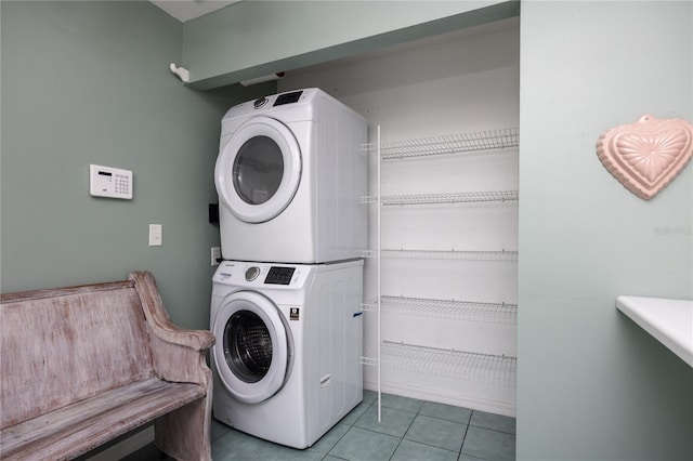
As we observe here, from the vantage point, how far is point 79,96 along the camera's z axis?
169 cm

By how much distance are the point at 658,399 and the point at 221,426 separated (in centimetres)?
211

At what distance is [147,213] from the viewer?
2006mm

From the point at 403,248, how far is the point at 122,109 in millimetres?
1884

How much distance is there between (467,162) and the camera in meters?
2.38

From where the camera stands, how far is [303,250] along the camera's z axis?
76.0 inches

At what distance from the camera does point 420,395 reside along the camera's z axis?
2.53m

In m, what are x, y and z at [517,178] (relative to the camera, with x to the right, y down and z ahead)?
(1.06, -0.33, 2.23)

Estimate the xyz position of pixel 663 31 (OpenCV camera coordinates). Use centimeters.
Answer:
(110, -69, 125)

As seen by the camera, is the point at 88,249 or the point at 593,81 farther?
the point at 88,249

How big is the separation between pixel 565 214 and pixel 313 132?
49.4 inches

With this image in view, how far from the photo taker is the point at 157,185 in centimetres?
206

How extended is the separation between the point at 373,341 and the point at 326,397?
0.72 m

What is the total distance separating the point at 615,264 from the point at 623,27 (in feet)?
2.81

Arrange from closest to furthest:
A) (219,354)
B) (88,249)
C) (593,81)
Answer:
(593,81) → (88,249) → (219,354)

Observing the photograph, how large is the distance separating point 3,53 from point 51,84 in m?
0.18

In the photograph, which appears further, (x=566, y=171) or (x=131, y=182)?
(x=131, y=182)

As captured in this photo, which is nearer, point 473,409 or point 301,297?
point 301,297

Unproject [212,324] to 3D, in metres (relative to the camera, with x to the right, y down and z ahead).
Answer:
(-0.78, 0.54, 2.09)

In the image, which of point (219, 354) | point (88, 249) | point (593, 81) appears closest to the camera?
point (593, 81)

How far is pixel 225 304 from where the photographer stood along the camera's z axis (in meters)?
2.02

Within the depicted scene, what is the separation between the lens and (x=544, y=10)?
1394 mm

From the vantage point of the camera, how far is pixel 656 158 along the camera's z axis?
1.23 meters
